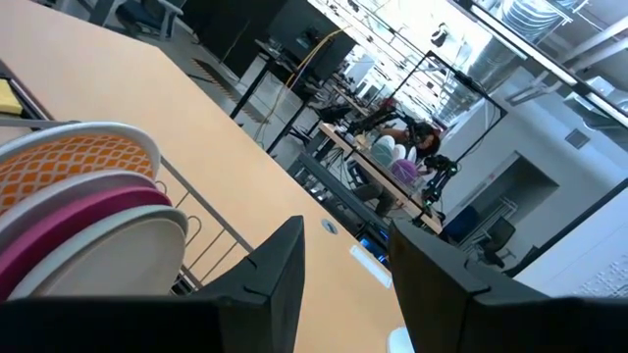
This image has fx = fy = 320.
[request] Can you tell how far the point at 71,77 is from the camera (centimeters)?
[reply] About 78.1 cm
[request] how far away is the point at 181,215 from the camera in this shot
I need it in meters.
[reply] About 0.358 m
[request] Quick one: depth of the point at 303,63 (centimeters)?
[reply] About 260.2 cm
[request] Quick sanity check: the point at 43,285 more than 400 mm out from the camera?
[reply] No
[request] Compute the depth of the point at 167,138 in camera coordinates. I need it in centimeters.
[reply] About 86.3 cm
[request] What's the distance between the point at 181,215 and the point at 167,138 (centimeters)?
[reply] About 58.5 cm
